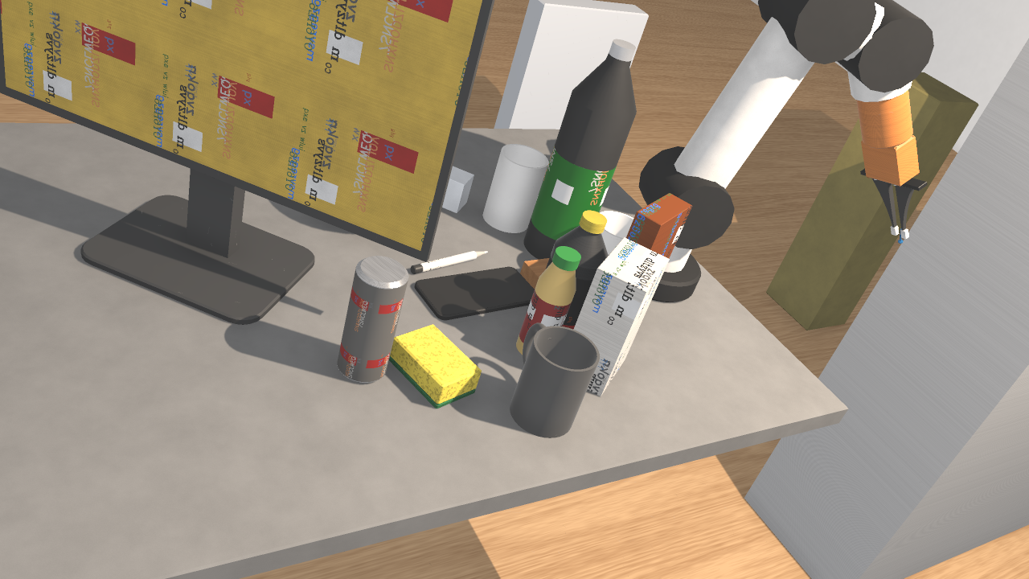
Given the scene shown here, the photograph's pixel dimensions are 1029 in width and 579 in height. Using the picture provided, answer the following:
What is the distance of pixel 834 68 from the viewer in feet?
17.131

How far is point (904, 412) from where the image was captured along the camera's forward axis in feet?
5.244

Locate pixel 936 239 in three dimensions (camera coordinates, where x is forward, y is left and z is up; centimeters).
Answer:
(151.5, -74.0, 8.8)

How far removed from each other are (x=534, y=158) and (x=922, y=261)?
2.524ft

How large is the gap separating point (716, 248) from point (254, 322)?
2205 millimetres

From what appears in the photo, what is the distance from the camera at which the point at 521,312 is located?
1100 millimetres

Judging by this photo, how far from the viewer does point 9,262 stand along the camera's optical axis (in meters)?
0.924

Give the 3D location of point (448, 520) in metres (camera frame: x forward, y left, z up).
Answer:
(0.830, 0.063, -0.222)

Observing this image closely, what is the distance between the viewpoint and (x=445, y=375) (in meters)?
0.911

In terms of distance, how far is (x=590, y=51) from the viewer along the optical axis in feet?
8.014

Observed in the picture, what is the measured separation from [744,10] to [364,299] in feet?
18.336

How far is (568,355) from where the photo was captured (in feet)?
3.101

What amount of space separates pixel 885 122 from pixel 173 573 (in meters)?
1.010

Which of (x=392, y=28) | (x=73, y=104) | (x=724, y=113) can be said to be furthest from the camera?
(x=724, y=113)

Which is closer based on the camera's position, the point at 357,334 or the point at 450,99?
the point at 450,99

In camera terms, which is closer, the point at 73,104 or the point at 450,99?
the point at 450,99

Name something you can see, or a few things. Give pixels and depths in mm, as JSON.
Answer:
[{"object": "can", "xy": [371, 318], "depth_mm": 865}, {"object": "box", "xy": [618, 305], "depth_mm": 942}]

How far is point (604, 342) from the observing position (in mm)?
970
